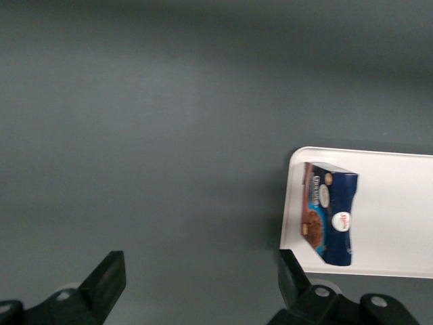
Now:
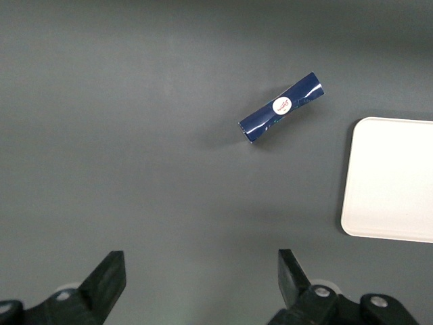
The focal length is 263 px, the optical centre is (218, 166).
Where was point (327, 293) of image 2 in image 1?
on the gripper
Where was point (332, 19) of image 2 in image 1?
out of view
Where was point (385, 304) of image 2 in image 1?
on the gripper
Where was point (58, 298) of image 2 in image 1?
on the gripper
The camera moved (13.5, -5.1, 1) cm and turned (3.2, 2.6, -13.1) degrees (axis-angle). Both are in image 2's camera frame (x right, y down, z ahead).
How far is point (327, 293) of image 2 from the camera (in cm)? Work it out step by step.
Same point in image 1: it moves with the camera, so can't triangulate
Depth by eye ~ 10.1 cm
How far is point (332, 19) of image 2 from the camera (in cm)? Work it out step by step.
Same point in image 1: out of view, so can't triangulate
Depth by eye ~ 51.7 cm
